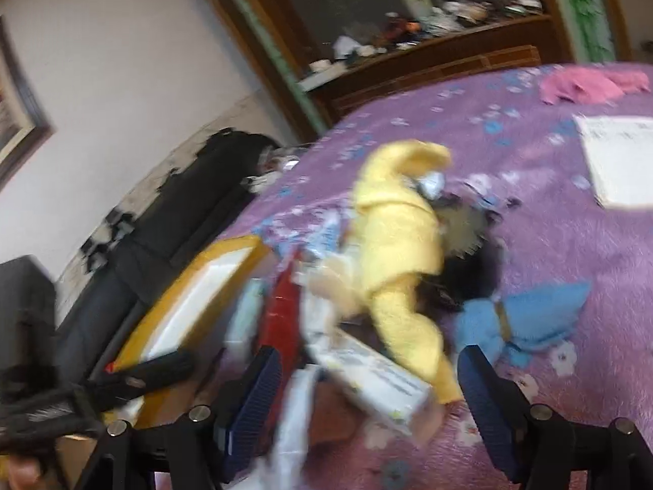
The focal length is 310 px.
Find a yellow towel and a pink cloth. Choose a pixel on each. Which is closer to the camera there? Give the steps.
Yellow towel: at (395, 229), depth ≈ 15.9 cm
Pink cloth: at (574, 84), depth ≈ 34.6 cm
Depths: 15.9 < 34.6
Closer to the camera: yellow towel
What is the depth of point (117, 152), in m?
1.06
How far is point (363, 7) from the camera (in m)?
1.09
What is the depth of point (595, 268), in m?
0.18
